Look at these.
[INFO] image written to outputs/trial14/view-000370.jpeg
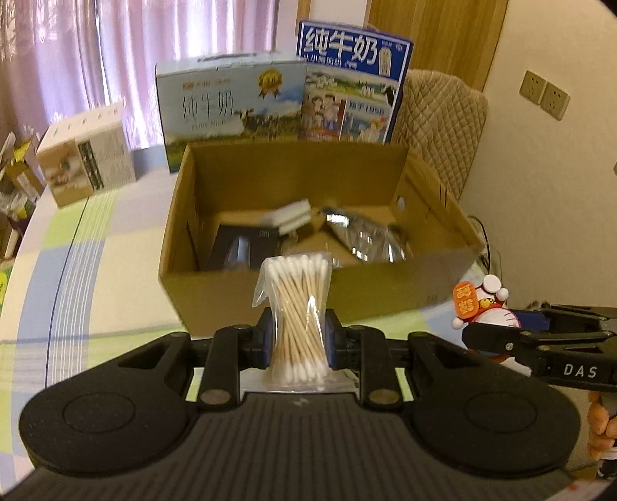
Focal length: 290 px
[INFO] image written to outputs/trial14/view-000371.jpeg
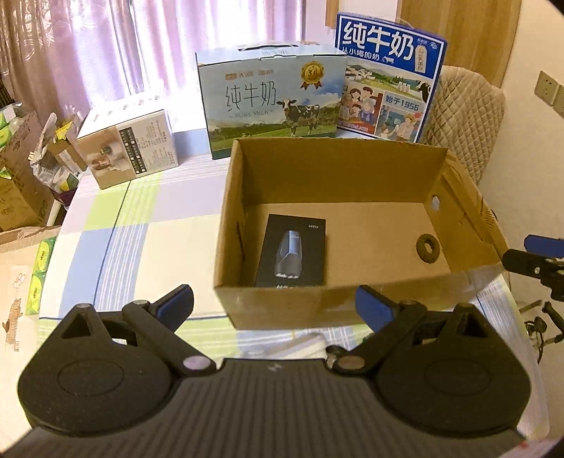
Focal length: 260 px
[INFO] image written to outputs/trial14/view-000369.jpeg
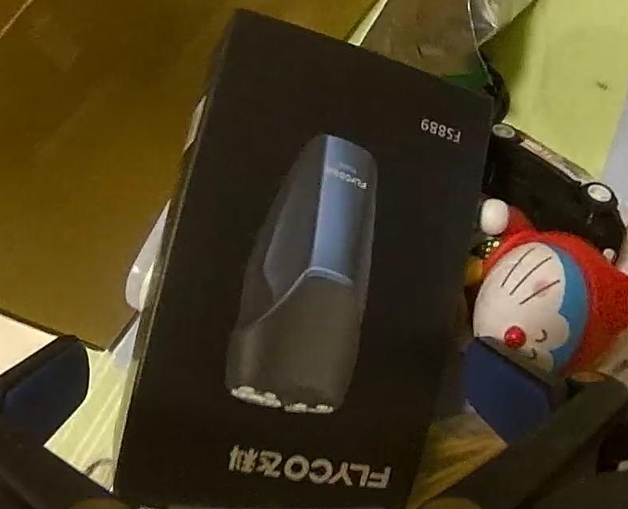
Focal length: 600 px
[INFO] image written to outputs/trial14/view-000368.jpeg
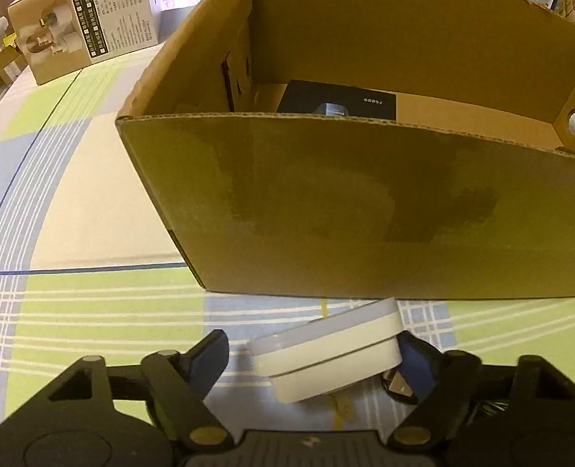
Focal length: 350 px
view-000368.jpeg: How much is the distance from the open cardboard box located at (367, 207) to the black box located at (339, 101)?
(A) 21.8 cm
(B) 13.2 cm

(B) 13.2 cm

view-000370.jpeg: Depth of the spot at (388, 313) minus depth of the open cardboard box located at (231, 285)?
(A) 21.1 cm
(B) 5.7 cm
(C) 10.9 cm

(C) 10.9 cm

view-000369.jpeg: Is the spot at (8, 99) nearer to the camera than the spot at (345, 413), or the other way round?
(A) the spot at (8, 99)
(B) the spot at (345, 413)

(B) the spot at (345, 413)

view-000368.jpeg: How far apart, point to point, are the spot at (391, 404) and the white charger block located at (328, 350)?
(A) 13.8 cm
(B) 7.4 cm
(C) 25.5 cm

(B) 7.4 cm

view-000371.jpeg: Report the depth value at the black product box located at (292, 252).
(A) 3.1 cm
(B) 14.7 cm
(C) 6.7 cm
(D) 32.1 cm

(D) 32.1 cm

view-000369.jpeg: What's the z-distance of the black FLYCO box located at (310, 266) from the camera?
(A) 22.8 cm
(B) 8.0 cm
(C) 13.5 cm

(C) 13.5 cm

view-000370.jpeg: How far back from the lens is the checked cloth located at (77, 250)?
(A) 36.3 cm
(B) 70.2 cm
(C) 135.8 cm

(A) 36.3 cm

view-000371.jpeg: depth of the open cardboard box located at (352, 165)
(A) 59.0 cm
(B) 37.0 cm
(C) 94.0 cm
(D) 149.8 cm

(B) 37.0 cm

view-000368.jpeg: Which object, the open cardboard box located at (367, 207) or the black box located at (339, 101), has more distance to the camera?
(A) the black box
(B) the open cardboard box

(A) the black box

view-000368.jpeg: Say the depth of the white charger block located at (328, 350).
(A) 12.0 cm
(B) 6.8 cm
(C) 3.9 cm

(A) 12.0 cm

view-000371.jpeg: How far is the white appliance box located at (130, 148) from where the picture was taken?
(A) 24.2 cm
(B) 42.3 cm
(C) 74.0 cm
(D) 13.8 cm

(B) 42.3 cm

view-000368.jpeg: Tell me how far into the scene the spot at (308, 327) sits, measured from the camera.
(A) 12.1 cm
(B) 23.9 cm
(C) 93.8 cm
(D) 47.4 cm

(A) 12.1 cm

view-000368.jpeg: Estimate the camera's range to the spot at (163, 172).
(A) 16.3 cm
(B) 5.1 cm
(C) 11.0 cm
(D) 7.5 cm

(C) 11.0 cm

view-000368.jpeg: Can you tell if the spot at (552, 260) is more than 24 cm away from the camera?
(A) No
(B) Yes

(A) No

